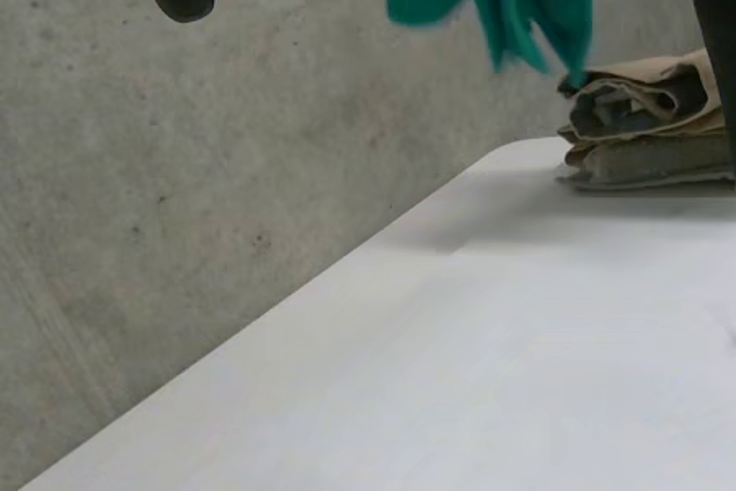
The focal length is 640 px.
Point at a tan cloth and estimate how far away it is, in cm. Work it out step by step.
Position in the image: (648, 126)
Opposite edges: (631, 62), (651, 185)
Size in the image = √((651 - 631)² + (185 - 62)²) = 125 px
True size ≈ 12.2 cm
Depth = focal length · true size / size in the image = 640 · 12.2 / 125 = 62.5 cm
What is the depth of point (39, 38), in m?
0.58
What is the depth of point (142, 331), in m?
0.63
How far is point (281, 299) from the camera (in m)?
0.74
